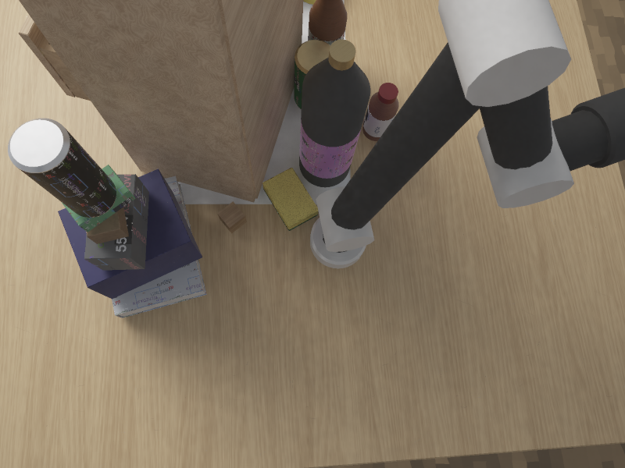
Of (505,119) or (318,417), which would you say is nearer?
(505,119)

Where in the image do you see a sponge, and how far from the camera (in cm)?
(290, 199), 82.2 cm

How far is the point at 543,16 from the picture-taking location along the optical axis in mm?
319

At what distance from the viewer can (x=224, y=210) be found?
0.809 m

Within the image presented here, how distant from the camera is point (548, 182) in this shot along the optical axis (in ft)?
1.475

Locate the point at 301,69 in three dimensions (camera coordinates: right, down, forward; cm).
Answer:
(-1.8, -25.5, 78.5)

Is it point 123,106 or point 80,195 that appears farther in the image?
point 123,106

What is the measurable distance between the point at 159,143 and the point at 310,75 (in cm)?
23.6

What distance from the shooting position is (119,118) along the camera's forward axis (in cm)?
66.5

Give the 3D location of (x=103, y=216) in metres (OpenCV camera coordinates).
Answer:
(-0.239, -0.020, 0.581)

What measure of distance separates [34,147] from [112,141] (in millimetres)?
448

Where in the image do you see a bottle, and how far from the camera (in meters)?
(380,111), 0.801 meters

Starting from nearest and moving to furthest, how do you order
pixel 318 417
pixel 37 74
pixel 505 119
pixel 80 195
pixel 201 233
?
1. pixel 505 119
2. pixel 80 195
3. pixel 318 417
4. pixel 201 233
5. pixel 37 74

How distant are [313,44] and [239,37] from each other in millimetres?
338

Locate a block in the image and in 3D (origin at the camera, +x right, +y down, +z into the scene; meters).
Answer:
[232, 217], at (-0.127, -0.027, 0.807)

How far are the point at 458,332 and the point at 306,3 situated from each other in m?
0.662

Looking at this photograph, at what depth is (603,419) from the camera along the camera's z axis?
0.775m

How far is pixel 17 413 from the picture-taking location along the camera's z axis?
743 millimetres

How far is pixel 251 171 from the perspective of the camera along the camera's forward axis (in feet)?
2.421

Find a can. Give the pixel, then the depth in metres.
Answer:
[62,167], 0.448 metres

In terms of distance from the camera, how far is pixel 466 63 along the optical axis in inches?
13.37
